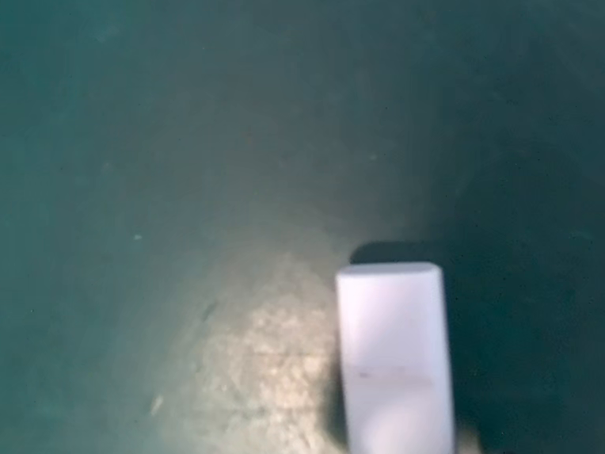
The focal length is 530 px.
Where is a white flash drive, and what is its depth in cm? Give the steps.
Pixel: (392, 317)
Edges: (347, 427), (453, 419)
Apparent span = sqrt((453 - 347)**2 + (427 - 419)**2) = 106 px
True span ~ 1.9 cm
Distance from the camera = focal length * true span / apparent span = 530 * 1.9 / 106 = 9.5 cm
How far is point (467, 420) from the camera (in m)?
0.100
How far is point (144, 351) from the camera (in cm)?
11.2
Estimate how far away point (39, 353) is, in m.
0.115
